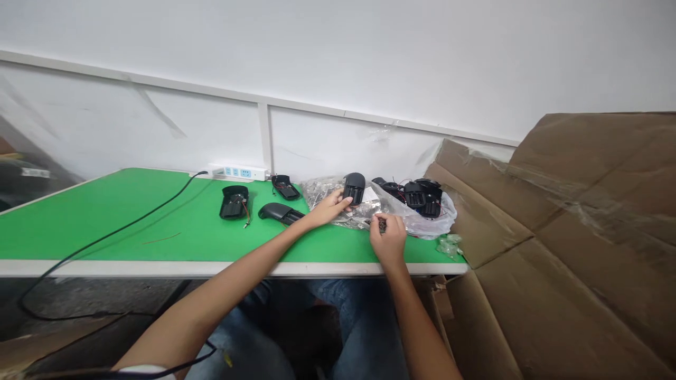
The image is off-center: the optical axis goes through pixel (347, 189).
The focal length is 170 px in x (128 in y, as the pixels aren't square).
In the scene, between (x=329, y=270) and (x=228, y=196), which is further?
(x=228, y=196)

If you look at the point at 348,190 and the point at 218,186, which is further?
the point at 218,186

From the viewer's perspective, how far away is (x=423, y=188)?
539 mm

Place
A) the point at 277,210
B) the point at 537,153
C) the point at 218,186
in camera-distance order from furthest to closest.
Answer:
the point at 218,186
the point at 277,210
the point at 537,153

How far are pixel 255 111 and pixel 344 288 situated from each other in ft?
2.47

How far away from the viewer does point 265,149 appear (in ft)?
1.80

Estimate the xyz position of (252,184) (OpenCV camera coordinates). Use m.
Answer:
(-0.331, -0.021, 0.577)

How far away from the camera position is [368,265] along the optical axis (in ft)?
1.21

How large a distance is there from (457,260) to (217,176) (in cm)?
81.3

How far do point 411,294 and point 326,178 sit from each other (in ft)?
1.41

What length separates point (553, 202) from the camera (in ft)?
0.86

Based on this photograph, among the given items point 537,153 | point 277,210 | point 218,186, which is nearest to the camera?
point 537,153

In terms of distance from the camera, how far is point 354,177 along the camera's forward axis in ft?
1.53

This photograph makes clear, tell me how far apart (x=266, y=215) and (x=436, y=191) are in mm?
501

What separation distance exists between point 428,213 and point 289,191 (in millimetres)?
431

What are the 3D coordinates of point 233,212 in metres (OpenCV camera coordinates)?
(-0.282, 0.075, 0.410)

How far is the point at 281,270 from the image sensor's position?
0.33 metres

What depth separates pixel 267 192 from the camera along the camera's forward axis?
544mm

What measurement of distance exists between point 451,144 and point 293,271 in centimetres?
62.7

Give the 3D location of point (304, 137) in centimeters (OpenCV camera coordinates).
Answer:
(-13.6, -22.1, 53.0)

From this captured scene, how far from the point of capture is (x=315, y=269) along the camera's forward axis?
340 millimetres

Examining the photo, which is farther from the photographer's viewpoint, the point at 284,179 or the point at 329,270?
the point at 284,179

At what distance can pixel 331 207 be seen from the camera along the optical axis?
0.40 metres
